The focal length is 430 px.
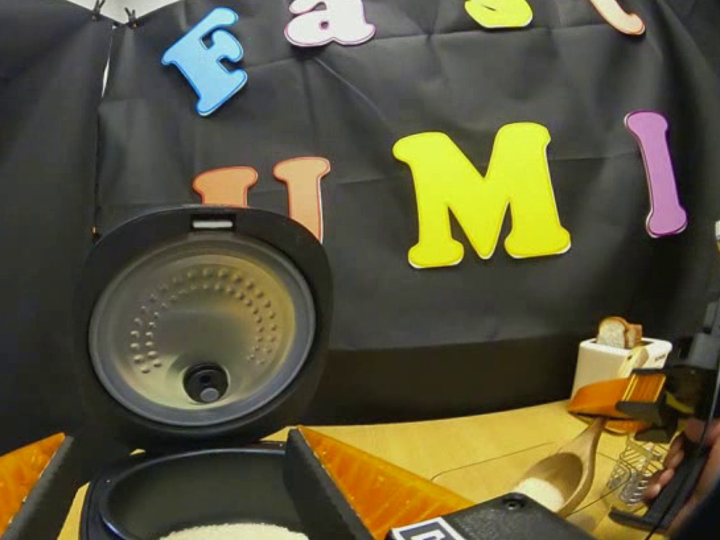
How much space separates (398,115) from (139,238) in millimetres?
711

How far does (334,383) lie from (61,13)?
133.4 centimetres

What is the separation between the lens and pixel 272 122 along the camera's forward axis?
0.907m

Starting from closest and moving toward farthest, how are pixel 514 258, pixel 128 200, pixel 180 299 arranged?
1. pixel 180 299
2. pixel 514 258
3. pixel 128 200

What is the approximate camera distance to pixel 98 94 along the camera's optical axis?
0.930 m

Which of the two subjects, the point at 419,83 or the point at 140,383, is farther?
the point at 419,83

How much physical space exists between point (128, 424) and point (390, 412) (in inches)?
24.61

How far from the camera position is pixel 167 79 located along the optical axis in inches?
37.82

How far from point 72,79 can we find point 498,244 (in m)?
1.156

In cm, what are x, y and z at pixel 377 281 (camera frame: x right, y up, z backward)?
(3.5, -2.6, -84.6)

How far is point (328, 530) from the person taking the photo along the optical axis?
0.097 meters

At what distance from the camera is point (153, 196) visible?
0.919 m

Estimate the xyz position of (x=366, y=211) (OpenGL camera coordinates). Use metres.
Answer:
(0.017, 0.132, -0.858)

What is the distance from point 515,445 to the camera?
0.649 metres

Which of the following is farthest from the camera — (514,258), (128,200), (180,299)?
(128,200)

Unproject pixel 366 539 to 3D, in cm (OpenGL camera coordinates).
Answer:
(0.9, -7.0, -8.1)

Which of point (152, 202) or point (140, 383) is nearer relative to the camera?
point (140, 383)

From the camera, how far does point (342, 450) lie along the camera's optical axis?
0.132 metres

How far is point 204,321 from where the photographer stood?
13.33 inches

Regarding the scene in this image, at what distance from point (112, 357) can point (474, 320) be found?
26.54 inches

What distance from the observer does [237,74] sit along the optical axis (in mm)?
924

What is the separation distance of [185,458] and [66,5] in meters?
1.338
